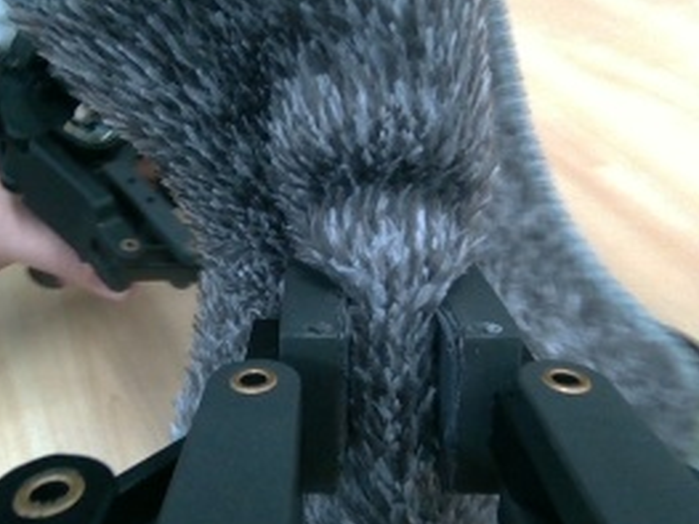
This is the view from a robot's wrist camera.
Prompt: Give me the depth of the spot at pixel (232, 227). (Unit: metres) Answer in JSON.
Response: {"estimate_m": 0.099}

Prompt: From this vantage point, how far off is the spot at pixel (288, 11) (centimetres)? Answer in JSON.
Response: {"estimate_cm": 8.2}

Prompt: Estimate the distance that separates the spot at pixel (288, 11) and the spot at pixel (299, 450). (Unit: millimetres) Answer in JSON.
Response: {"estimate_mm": 59}

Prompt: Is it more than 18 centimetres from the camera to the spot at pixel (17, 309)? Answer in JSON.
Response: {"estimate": true}

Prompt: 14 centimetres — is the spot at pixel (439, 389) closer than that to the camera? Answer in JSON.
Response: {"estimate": true}

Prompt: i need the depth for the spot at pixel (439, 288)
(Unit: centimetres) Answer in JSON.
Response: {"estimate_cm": 8.7}

